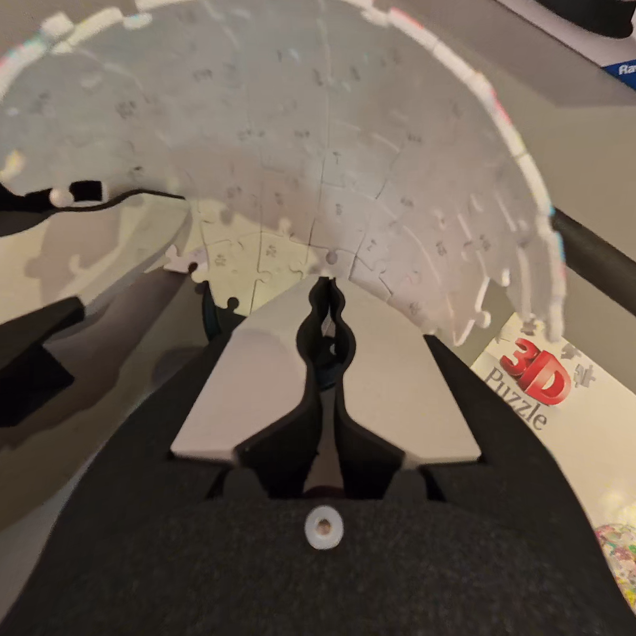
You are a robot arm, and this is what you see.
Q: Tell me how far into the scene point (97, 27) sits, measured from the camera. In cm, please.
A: 6.0 cm
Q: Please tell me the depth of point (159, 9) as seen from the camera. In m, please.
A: 0.061 m
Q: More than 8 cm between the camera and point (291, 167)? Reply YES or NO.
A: YES
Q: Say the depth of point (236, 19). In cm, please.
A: 6.6 cm
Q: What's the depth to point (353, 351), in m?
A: 0.089 m
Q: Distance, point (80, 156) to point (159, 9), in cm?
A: 4.4 cm
